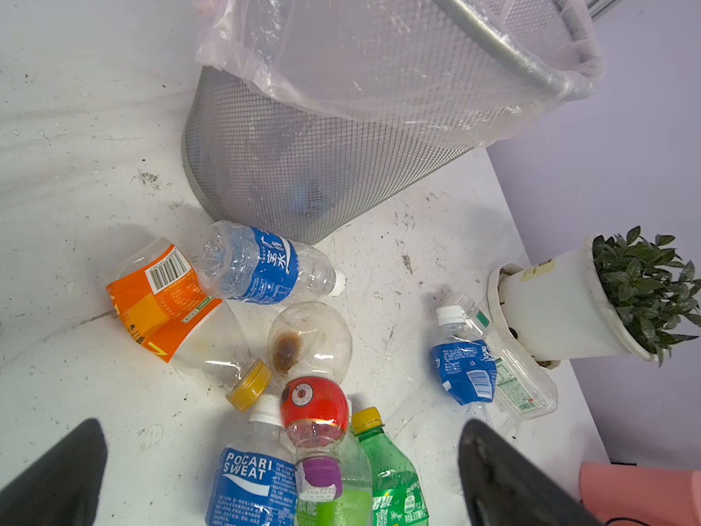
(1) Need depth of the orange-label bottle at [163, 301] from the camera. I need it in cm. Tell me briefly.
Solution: Estimated at 26.9 centimetres.
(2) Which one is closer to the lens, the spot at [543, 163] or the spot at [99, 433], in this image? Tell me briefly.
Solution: The spot at [99, 433] is closer.
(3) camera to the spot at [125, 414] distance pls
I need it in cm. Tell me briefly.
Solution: It's roughly 25.1 centimetres from the lens.
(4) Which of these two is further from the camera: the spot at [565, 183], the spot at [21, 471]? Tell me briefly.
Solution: I think the spot at [565, 183].
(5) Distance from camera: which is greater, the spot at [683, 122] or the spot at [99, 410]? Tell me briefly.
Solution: The spot at [683, 122] is further.
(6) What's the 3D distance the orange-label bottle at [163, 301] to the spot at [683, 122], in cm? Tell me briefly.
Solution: Best guess: 81.5 centimetres.
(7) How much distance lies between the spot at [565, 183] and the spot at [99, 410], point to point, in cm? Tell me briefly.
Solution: roughly 84.6 centimetres
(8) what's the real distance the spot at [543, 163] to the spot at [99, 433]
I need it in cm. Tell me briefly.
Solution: 88.6 centimetres or so.
